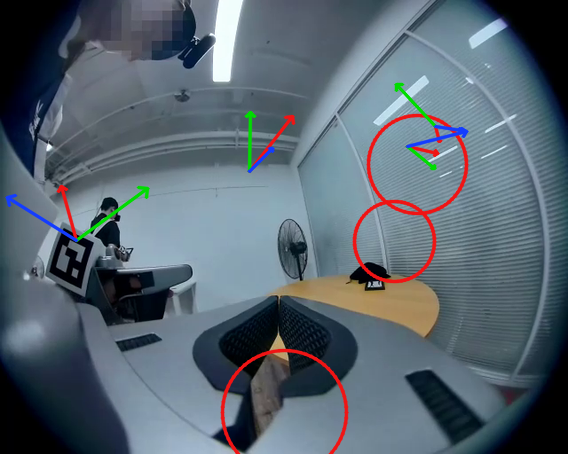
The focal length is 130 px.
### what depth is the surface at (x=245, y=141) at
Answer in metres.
1.73

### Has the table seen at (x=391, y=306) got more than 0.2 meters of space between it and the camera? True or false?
True.

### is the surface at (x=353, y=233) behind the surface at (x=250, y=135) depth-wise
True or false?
False.

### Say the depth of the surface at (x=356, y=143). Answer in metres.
1.00

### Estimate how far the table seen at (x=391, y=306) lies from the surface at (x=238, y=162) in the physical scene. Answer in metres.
2.49

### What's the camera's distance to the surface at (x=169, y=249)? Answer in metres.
1.51

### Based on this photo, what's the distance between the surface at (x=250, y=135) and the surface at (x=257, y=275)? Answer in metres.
1.98

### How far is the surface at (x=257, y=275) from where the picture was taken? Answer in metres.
1.80

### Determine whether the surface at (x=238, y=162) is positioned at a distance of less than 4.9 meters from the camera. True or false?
True.

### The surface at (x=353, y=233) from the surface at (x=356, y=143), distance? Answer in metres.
0.84

